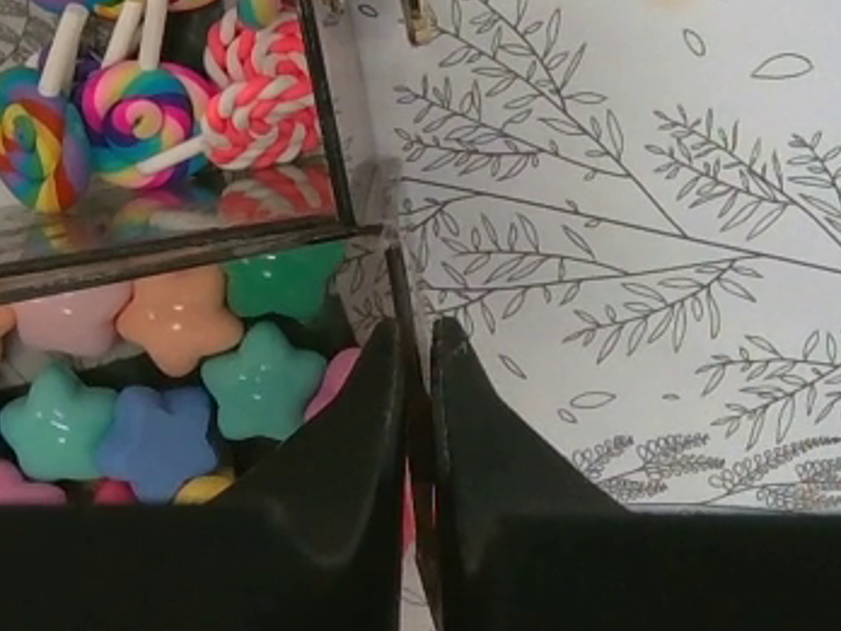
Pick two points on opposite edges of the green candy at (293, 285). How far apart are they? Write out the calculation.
True span ≈ 1.8 cm
Edges: (229, 294), (329, 280)
Span in pixels = √((329 - 229)² + (294 - 280)²) = 101 px
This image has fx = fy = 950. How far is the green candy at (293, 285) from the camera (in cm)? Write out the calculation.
Depth = focal length × true span / span in pixels = 950 × 1.8 / 101 = 16.9 cm
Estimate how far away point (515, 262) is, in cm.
19.0
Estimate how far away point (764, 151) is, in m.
0.186
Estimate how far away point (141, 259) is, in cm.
11.7
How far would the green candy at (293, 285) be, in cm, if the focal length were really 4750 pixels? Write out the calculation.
Depth = focal length × true span / span in pixels = 4750 × 1.8 / 101 = 84.7 cm
